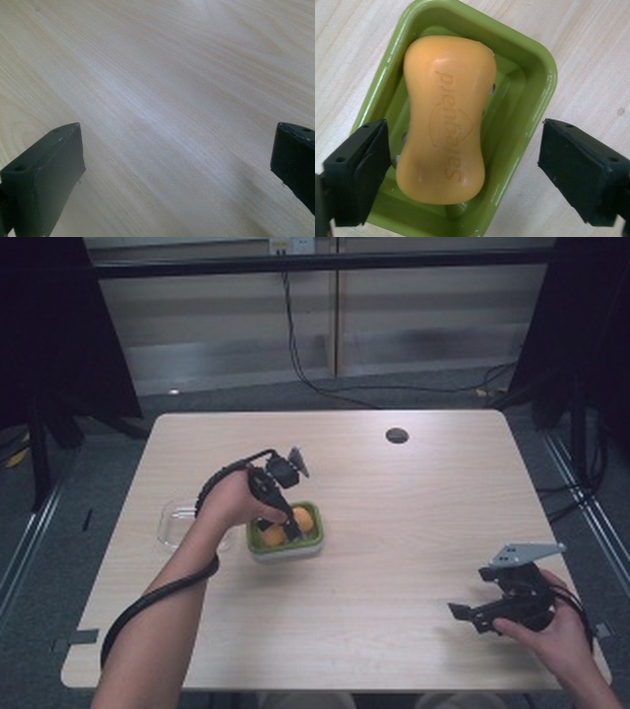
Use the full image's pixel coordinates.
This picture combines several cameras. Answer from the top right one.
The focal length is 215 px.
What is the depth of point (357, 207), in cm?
6.7
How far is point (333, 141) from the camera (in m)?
0.145
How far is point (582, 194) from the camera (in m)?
0.073
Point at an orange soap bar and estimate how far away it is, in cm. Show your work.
Position in the image: (447, 119)
Edges: (440, 203), (452, 37)
Size in pixels = √((452 − 440)² + (203 − 37)²) = 166 px
Real size ≈ 8.6 cm
Depth = focal length × real size / size in pixels = 215 × 8.6 / 166 = 11.1 cm
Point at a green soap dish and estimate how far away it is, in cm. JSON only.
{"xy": [524, 99], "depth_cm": 12.8}
